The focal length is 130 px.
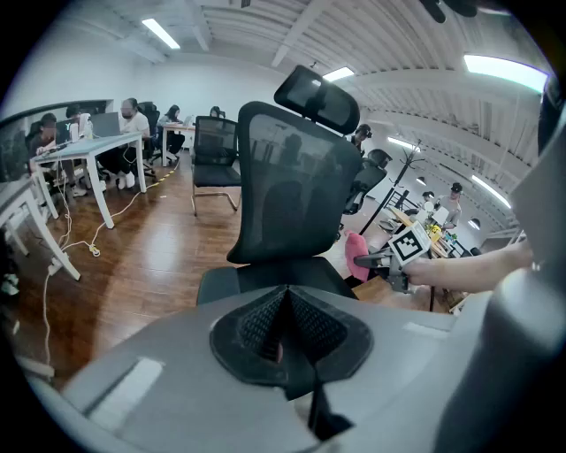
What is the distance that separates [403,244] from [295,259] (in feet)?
1.395

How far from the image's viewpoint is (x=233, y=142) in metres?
1.288

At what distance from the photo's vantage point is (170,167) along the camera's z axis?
1.871 meters

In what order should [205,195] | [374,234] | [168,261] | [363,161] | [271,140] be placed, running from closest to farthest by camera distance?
[271,140] → [168,261] → [363,161] → [205,195] → [374,234]

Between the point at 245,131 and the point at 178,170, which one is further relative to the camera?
the point at 178,170

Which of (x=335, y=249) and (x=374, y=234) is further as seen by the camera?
(x=374, y=234)

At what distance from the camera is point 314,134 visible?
400 mm

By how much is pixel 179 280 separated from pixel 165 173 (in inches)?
76.08

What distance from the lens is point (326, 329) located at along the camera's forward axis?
0.064 meters

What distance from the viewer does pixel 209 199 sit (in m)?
1.508

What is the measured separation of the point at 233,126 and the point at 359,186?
5.088 ft

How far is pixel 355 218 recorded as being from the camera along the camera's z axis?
251.3 centimetres

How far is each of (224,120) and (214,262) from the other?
1.403 m

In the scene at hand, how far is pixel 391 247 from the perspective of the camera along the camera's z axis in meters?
0.260

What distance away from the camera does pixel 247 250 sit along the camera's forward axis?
0.441m

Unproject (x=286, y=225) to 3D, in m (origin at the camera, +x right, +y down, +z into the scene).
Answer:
(0.013, 0.004, 0.467)

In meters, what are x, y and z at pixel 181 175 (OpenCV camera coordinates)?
(-1.604, -0.766, 1.749)
